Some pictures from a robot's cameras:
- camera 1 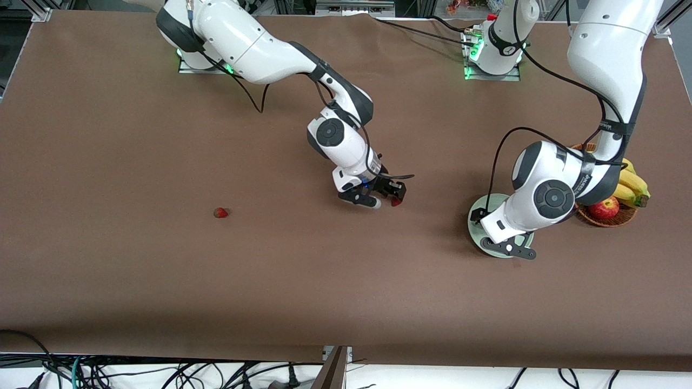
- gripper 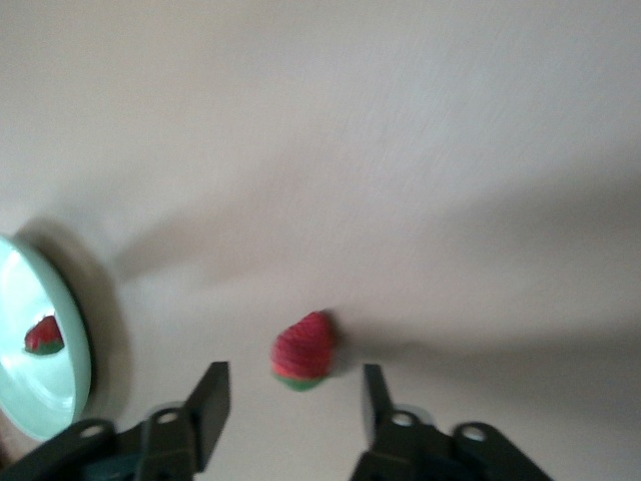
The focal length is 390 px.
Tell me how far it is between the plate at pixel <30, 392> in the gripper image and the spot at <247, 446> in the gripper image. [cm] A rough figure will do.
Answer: 27 centimetres.
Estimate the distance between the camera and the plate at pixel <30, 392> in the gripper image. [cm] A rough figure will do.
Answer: 38 centimetres.
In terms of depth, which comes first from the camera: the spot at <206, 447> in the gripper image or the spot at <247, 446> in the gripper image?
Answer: The spot at <206, 447> in the gripper image.
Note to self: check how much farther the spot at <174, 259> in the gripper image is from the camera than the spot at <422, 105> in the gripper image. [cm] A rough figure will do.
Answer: 9 centimetres.
